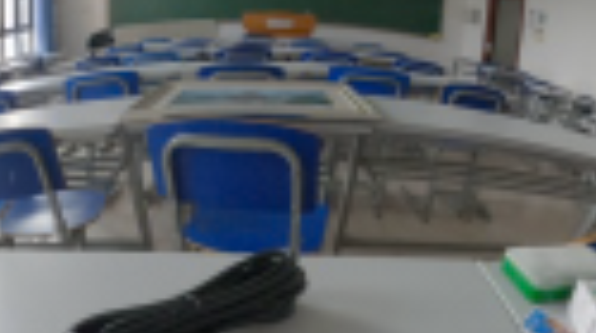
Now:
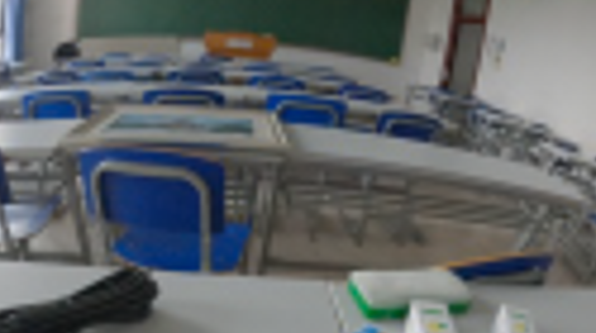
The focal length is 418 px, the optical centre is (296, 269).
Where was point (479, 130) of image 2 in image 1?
[529, 102]
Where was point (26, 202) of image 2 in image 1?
[78, 188]
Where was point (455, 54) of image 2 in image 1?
[495, 27]
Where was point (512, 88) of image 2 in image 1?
[556, 59]
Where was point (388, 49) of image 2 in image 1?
[427, 25]
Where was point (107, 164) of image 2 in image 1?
[180, 139]
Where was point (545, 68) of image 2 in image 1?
[589, 40]
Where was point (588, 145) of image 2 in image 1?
out of view
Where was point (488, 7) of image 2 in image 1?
out of view
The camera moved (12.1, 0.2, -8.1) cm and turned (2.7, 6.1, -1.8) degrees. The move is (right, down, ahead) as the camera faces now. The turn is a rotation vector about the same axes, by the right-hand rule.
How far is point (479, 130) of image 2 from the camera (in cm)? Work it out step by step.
Same point in image 1: (529, 102)
Lens distortion: too large to triangulate
Depth ≈ 431.9 cm
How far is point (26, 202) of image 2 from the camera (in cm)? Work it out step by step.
Same point in image 1: (78, 188)
Lens distortion: too large to triangulate
Depth ≈ 137.1 cm
